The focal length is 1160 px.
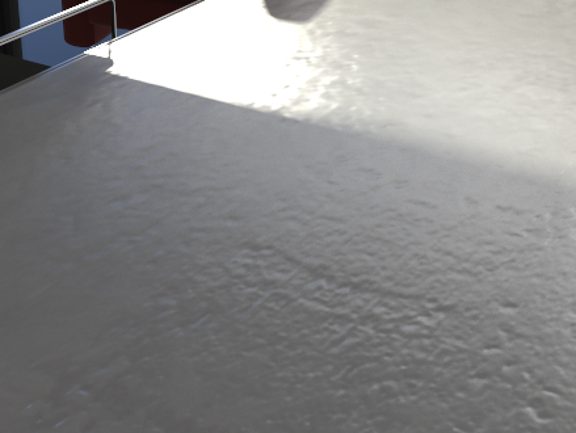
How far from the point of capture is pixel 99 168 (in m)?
3.31

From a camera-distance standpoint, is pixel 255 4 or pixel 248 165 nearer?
pixel 248 165

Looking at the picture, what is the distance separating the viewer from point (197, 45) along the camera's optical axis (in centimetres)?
420

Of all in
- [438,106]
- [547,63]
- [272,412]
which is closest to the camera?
[272,412]

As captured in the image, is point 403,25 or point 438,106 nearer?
point 438,106

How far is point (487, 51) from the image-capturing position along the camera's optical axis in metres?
4.19

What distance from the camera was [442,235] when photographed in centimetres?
301

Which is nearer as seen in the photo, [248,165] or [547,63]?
[248,165]

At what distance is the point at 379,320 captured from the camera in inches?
105

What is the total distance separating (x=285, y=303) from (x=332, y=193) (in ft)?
1.86

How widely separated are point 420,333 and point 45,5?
8.47 feet

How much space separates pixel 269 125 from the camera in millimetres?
3592

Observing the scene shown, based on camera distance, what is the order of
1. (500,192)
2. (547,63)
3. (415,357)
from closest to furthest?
1. (415,357)
2. (500,192)
3. (547,63)

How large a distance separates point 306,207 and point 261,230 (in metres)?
0.17

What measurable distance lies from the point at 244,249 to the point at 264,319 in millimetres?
313

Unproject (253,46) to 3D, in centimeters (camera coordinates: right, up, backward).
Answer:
(-12, 62, -420)

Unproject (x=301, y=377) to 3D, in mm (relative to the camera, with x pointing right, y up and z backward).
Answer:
(27, -334, -2471)

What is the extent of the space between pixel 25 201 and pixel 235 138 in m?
0.69

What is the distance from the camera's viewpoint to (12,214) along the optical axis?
121 inches

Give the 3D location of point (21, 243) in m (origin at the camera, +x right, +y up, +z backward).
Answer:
(-0.67, -0.07, -2.93)

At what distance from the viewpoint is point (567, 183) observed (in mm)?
3282

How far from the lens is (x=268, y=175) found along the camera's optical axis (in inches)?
130

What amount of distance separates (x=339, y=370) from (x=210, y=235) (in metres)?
0.64
